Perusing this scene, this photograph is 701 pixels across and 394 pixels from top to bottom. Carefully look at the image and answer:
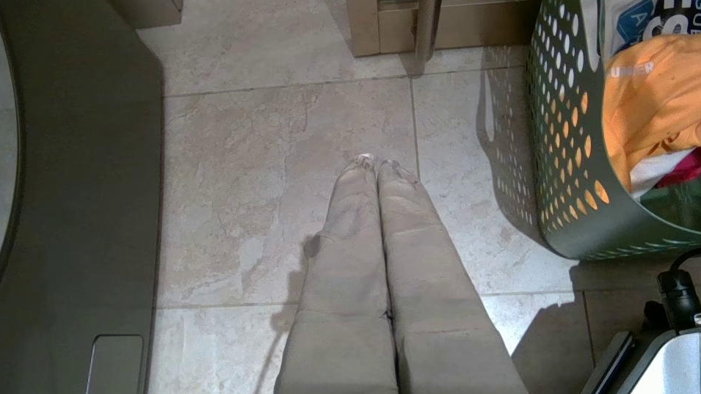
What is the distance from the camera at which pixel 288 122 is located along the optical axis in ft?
2.431

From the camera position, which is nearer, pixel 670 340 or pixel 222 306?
pixel 670 340

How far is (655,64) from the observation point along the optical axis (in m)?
0.525

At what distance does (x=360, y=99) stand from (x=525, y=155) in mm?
259

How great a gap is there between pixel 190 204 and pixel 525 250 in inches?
19.33

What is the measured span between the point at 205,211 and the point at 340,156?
0.717 feet

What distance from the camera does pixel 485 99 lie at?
0.728 m

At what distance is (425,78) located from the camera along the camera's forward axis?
745mm

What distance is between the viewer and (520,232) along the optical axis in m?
0.667

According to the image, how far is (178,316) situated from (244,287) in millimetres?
105

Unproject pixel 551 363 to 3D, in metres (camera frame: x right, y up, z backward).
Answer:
(0.259, -0.215, -0.615)

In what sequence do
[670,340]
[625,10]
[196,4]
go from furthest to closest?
[196,4] > [625,10] > [670,340]

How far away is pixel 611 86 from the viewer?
1.785ft

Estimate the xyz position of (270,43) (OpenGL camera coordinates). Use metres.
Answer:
(-0.130, 0.250, -0.776)

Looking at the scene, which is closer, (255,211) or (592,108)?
(592,108)

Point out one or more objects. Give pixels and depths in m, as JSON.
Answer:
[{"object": "basket", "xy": [566, 180], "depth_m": 0.503}]

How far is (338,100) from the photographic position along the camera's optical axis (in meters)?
0.745

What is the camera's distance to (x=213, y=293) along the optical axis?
2.209 feet
